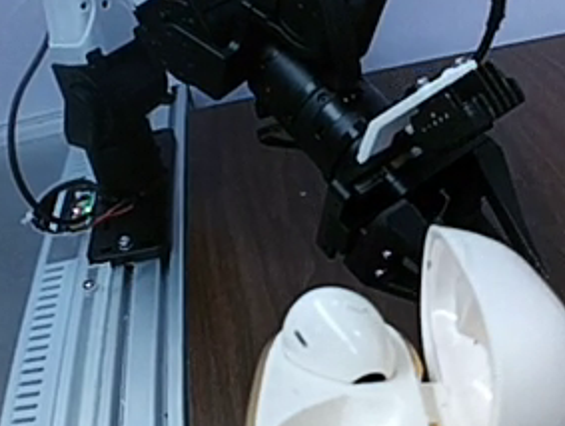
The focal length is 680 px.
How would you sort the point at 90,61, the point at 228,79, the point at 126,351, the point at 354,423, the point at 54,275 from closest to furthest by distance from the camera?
1. the point at 354,423
2. the point at 228,79
3. the point at 126,351
4. the point at 90,61
5. the point at 54,275

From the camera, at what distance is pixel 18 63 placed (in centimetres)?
73.8

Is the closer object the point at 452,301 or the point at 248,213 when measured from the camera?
the point at 452,301

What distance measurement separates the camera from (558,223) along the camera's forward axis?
0.478 meters

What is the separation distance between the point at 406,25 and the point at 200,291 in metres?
0.441

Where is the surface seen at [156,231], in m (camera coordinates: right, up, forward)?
(-0.102, -0.015, 0.544)

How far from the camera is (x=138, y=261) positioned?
0.530 meters

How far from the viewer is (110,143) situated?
0.549 m

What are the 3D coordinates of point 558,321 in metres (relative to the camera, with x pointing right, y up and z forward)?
(0.032, -0.013, 0.076)

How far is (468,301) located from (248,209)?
1.589ft

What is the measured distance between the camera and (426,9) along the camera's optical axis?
758 mm

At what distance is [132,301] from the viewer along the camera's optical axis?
19.40 inches

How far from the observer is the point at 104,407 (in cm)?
41.5

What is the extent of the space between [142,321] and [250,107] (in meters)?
0.316

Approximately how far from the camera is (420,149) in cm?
33.4

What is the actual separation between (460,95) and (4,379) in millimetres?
361

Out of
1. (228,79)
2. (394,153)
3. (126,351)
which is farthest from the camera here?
(126,351)

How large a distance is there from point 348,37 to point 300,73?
0.041m

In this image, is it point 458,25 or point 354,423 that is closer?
point 354,423

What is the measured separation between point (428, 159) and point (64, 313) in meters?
0.304

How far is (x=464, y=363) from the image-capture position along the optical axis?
8.2 cm

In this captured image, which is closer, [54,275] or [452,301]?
[452,301]

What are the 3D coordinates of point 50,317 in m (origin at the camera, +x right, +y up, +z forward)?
(-0.175, -0.081, 0.493)
